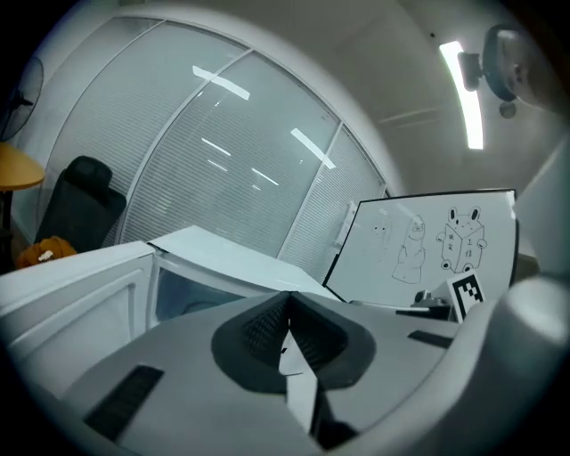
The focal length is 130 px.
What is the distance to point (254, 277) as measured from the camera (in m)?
0.243

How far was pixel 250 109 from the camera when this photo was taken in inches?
27.84

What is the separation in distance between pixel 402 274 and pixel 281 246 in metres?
0.796

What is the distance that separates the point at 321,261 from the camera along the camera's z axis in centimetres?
117.3

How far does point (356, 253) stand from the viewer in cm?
96.7

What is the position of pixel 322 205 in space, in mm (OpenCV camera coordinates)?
(312, -186, 1083)

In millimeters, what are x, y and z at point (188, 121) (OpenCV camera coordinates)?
(-574, -631, 569)

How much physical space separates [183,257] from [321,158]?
1.134 m

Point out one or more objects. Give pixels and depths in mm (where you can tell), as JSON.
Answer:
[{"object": "whiteboard", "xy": [427, 240]}, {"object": "microwave", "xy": [222, 257], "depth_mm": 262}]

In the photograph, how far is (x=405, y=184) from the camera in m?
1.774

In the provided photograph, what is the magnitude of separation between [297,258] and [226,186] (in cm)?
73.9

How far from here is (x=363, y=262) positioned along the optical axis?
2.862 ft

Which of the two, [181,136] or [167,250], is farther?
[181,136]

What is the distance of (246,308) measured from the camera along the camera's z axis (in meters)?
0.076

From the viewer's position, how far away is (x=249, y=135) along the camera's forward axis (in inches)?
29.39

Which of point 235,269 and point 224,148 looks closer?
point 235,269

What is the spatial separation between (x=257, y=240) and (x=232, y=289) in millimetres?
700
